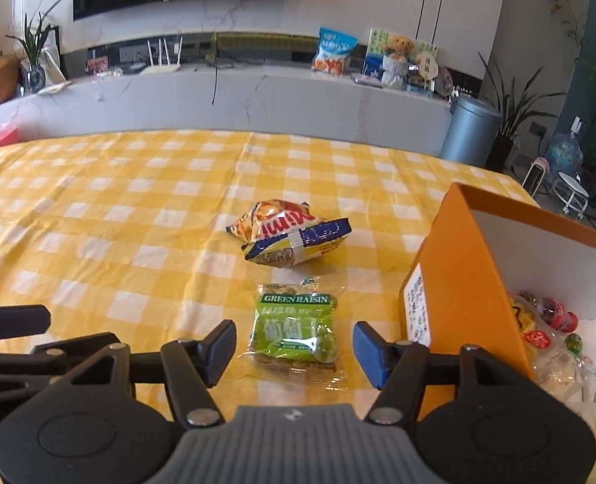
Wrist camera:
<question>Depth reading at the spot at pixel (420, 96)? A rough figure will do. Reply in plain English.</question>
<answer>About 4 ft.</answer>
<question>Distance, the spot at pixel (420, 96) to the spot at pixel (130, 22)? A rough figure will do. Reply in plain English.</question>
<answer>Best guess: 5 ft.</answer>
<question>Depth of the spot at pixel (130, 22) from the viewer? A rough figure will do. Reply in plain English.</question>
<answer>4 ft.</answer>
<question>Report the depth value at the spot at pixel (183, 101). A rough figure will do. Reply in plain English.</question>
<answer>Around 4 ft.</answer>
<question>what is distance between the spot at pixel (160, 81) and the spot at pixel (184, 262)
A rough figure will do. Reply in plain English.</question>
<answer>About 5 ft.</answer>
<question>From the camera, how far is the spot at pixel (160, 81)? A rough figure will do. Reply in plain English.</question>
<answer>4 ft.</answer>
